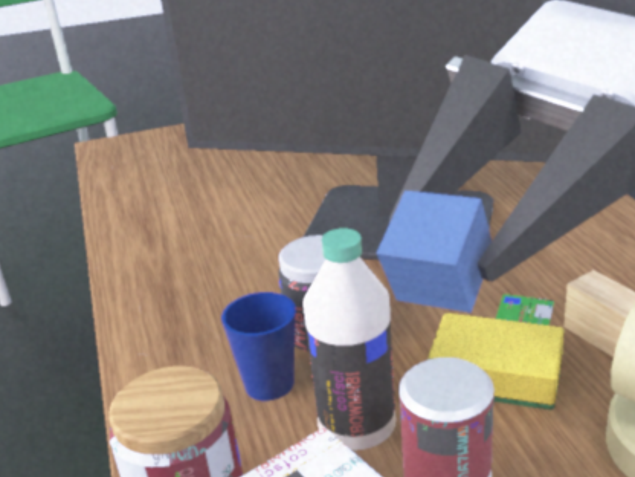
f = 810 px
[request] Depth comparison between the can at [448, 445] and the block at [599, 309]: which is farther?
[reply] It's the block.
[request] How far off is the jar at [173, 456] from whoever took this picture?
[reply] Roughly 21.3 inches.
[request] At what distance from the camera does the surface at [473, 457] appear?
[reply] 22.1 inches.
